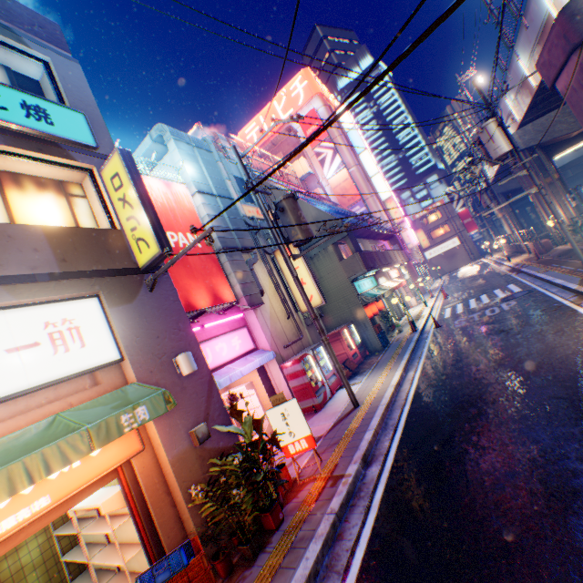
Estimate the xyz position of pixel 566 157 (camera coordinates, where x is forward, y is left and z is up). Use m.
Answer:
(36.53, -34.42, 16.84)

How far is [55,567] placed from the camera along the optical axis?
19.1ft

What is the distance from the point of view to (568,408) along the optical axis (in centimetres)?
526

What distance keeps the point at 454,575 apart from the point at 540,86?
2311 centimetres

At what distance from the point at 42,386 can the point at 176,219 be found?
702 cm

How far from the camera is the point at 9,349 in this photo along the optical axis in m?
4.23

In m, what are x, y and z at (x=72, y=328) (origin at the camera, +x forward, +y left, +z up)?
(4.97, 3.73, -0.63)

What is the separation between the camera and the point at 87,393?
192 inches

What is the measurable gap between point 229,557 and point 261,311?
803 cm

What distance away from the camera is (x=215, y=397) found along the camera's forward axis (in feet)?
21.1

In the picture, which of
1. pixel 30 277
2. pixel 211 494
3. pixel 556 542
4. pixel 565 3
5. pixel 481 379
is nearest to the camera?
pixel 556 542

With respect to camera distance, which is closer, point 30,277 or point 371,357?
point 30,277

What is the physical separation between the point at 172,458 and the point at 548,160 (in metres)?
30.4

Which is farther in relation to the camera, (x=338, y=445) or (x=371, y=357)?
(x=371, y=357)

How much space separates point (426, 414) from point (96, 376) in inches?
293

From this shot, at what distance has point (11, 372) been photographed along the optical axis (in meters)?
4.15

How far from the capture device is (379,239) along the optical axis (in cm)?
2853

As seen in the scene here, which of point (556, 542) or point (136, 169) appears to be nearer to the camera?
point (556, 542)

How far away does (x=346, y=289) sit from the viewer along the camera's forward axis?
54.7 feet

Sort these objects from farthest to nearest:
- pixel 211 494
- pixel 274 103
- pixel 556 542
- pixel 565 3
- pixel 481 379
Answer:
pixel 274 103 > pixel 565 3 > pixel 481 379 > pixel 211 494 > pixel 556 542

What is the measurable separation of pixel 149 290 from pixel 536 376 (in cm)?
896

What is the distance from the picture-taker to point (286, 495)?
6.34 meters

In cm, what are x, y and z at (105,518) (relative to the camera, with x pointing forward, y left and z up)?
(534, 341, -416)
